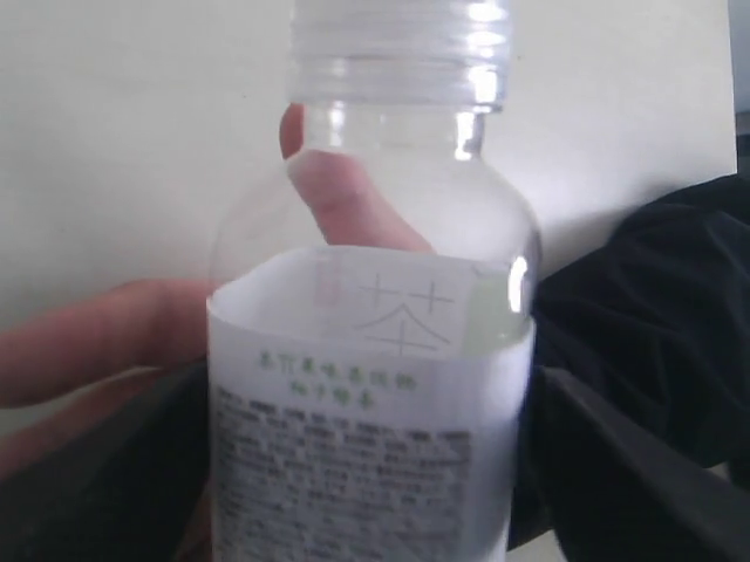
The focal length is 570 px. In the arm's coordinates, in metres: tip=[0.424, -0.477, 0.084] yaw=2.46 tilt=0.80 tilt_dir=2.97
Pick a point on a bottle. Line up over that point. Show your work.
Bottle: at (375, 386)
Going straight down, the gripper lands at: (380, 408)
Offset right in the image ≈ -0.021 m
Offset up in the image ≈ 0.011 m
Image right, in the arm's axes = (cos(yaw), sin(yaw)) = (cos(2.46), sin(2.46)) = (-0.777, 0.630)
Image up, in the arm's axes = (-sin(yaw), cos(yaw)) = (-0.630, -0.777)
Move = offset right * image right + offset up * image up = -0.021 * (-0.777, 0.630) + 0.011 * (-0.630, -0.777) = (0.009, -0.022) m
Target = tip + move = (0.424, -0.477) + (0.009, -0.022) = (0.433, -0.499) m
Distance to move = sqrt(0.009^2 + (-0.022)^2) = 0.024 m
Lined up before moving (within 0.02 m)? 0.024 >= 0.02, so no
